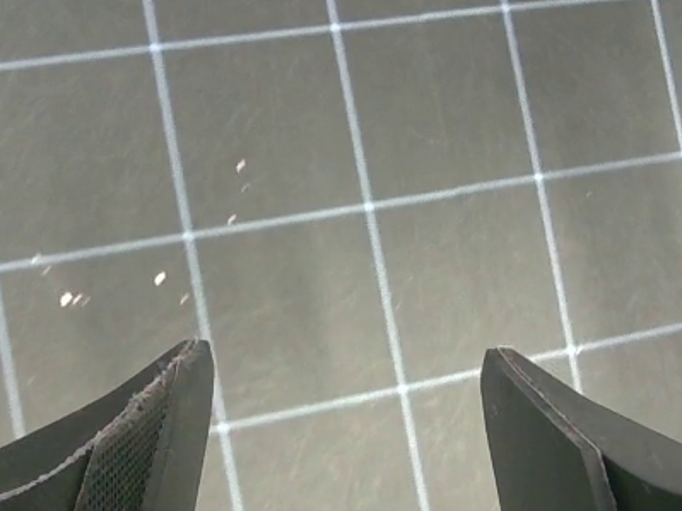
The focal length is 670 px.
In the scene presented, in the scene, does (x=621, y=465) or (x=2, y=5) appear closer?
(x=621, y=465)

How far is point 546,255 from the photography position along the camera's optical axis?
0.41 meters

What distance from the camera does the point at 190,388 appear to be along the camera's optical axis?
13.2cm

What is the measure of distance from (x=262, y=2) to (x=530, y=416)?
0.34 meters

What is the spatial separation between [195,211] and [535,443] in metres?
0.30

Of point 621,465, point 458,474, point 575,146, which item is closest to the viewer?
point 621,465

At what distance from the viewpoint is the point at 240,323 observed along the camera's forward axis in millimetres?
378

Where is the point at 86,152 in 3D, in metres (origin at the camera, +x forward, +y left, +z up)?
(0.374, 0.140, 0.056)

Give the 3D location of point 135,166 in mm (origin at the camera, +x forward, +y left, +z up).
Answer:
(377, 113, 49)

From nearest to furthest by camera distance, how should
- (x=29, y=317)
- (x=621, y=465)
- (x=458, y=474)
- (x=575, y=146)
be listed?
1. (x=621, y=465)
2. (x=29, y=317)
3. (x=458, y=474)
4. (x=575, y=146)

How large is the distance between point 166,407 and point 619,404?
36.4cm

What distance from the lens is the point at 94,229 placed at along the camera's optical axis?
0.37 m

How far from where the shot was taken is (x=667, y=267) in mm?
421

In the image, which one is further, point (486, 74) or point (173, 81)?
point (486, 74)

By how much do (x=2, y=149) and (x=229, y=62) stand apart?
0.434ft

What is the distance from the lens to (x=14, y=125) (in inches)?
14.54

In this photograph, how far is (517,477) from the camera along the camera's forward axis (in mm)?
117

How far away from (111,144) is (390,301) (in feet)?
0.59

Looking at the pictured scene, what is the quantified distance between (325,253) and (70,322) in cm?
14.4

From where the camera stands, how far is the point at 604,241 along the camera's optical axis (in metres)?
0.42

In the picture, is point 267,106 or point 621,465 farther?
point 267,106

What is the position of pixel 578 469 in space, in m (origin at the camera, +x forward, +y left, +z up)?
(0.086, -0.031, -0.028)

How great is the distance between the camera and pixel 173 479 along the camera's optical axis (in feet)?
0.39
